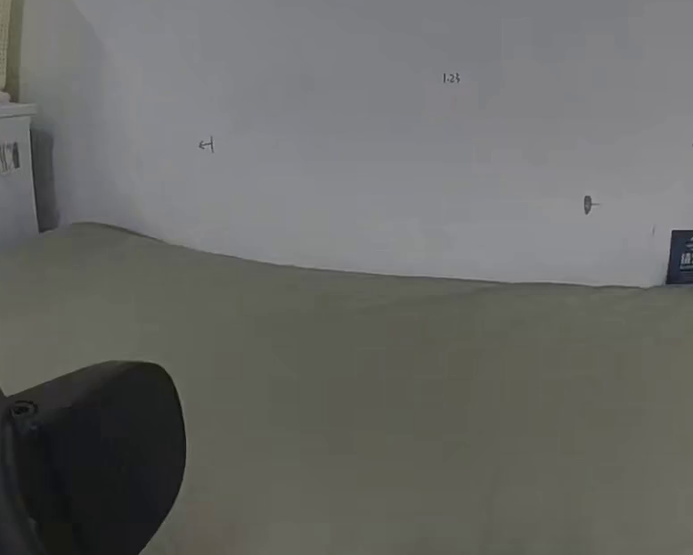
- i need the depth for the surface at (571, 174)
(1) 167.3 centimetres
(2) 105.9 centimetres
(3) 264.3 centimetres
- 2
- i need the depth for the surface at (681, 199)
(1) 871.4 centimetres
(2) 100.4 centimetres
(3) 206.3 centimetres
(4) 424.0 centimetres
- 2
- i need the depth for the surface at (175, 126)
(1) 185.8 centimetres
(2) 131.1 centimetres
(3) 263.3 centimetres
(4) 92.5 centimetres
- 2
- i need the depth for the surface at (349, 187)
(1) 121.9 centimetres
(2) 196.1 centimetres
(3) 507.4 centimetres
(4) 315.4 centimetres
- 1
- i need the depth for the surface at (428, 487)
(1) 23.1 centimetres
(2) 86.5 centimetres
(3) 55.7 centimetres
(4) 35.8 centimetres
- 3
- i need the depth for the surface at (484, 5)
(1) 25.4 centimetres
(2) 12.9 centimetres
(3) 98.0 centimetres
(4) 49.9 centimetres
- 3
